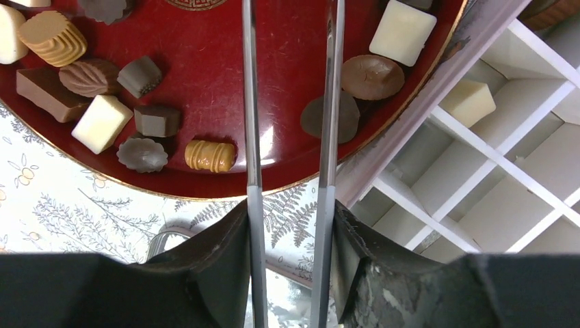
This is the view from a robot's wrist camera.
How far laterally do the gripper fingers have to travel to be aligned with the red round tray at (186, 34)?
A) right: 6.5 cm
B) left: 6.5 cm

B) left: 6.5 cm

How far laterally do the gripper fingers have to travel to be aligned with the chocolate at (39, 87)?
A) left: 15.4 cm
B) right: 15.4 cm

A) left: 15.4 cm

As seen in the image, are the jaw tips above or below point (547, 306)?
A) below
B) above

B) above

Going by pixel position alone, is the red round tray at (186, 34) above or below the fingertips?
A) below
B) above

B) above

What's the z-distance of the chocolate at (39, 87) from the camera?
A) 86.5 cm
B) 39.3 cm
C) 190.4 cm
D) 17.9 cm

D) 17.9 cm

